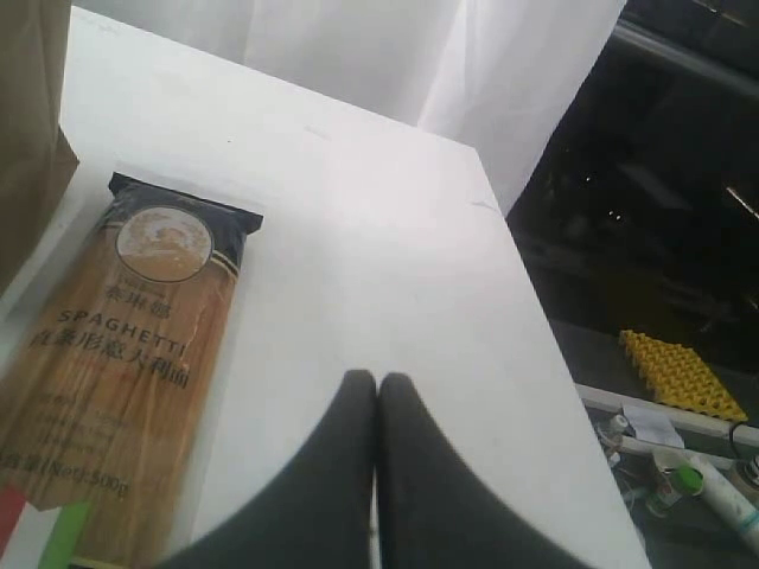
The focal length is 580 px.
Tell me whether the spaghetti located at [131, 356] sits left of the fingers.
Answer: yes
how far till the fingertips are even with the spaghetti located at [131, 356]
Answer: 0.148 metres more.
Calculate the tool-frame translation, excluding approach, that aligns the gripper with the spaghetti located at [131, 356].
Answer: Go 0.116 metres to the left and 0.071 metres down.
